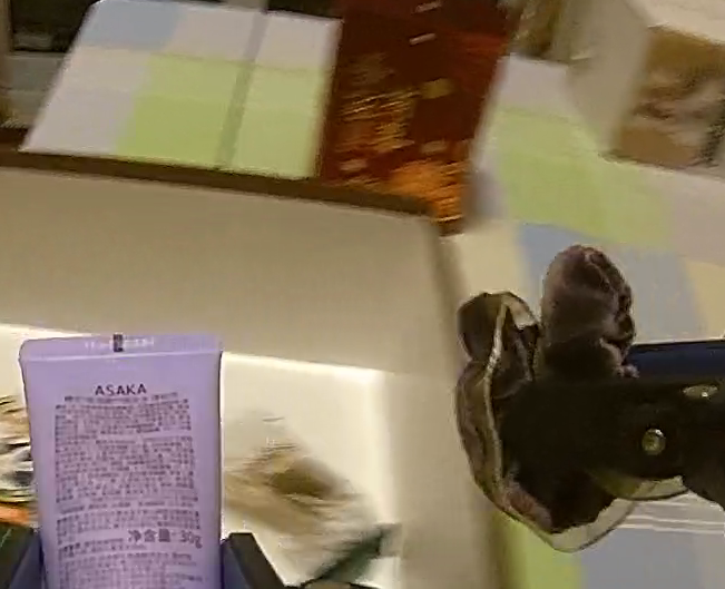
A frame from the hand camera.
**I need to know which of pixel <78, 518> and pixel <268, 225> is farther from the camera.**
pixel <268, 225>

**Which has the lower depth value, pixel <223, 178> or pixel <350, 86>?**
pixel <223, 178>

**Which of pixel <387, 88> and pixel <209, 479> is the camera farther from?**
pixel <387, 88>

